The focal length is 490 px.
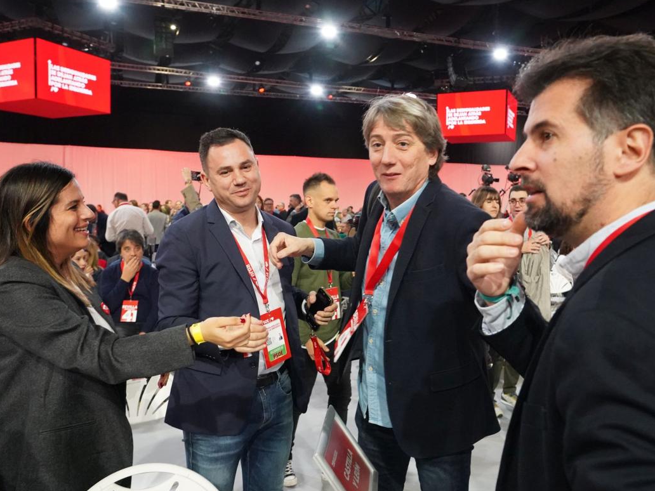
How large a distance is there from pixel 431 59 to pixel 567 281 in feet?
29.5

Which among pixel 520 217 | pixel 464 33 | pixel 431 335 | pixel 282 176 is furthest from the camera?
pixel 282 176

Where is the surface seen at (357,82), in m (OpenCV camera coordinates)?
(0.81, -4.31, 12.97)

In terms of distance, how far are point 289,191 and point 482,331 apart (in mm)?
14508

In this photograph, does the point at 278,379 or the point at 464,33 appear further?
the point at 464,33

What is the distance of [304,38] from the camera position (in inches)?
391

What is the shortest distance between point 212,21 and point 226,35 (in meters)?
0.39

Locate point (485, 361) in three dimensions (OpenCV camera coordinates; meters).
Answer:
(0.51, 0.37, 1.55)

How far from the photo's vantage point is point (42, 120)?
12.8 m

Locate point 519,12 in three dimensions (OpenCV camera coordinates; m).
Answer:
(3.65, -4.43, 9.22)

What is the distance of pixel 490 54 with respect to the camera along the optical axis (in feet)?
35.9

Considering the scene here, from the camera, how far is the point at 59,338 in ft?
4.51

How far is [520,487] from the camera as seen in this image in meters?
0.76

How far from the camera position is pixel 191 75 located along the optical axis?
11831mm

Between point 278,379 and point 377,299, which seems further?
point 278,379

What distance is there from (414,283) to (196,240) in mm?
803

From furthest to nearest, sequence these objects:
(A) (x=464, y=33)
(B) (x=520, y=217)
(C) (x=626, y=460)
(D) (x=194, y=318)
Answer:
1. (A) (x=464, y=33)
2. (D) (x=194, y=318)
3. (B) (x=520, y=217)
4. (C) (x=626, y=460)

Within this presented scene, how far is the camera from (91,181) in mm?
13513

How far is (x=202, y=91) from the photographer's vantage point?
13855 mm

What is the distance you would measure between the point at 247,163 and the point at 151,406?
2.29 m

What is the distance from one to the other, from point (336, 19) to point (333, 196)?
617cm

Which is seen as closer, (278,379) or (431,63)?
(278,379)

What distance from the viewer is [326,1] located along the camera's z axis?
8228 mm
